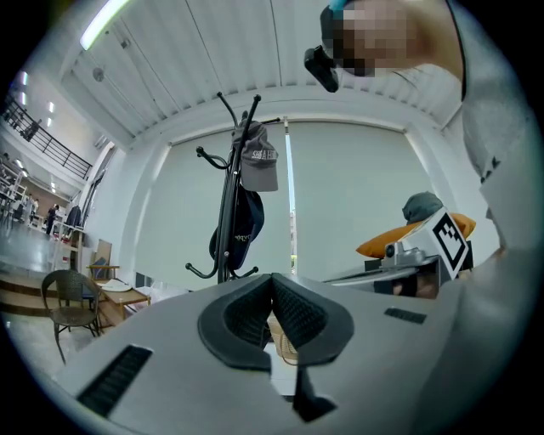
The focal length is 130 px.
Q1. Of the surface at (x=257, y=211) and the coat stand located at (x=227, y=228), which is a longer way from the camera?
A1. The surface at (x=257, y=211) sits farther back.

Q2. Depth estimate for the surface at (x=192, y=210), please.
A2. The surface at (x=192, y=210) sits about 113.2 cm away.

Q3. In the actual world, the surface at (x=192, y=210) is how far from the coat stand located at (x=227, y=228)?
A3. It comes to 103.0 cm.

